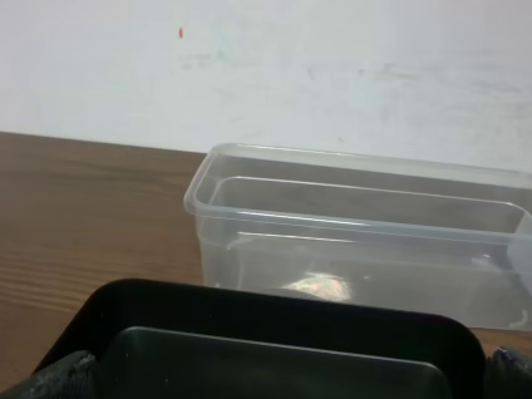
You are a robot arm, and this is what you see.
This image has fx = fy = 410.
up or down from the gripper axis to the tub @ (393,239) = down
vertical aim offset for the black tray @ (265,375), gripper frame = 15 centimetres down
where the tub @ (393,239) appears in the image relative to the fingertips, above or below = above
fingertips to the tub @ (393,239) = 21 centimetres
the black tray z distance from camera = 28 centimetres
